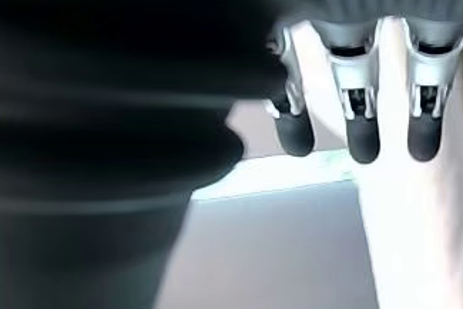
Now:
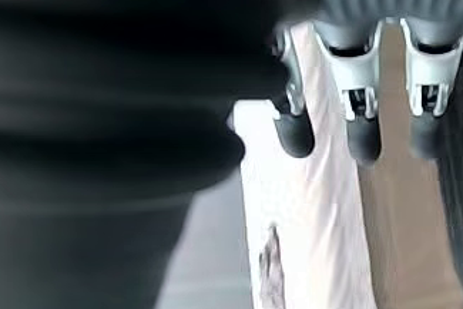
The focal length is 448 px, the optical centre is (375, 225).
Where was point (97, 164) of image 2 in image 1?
on the gripper
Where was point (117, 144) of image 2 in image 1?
on the gripper
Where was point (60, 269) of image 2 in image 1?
on the gripper
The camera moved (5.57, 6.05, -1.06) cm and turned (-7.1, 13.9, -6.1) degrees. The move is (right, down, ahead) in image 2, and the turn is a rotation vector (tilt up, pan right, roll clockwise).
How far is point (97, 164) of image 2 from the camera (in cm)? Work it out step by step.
Same point in image 1: it moves with the camera, so can't triangulate
Estimated depth ≈ 6.2 cm
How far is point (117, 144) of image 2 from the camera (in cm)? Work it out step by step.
Same point in image 1: it moves with the camera, so can't triangulate
Estimated depth ≈ 6.3 cm
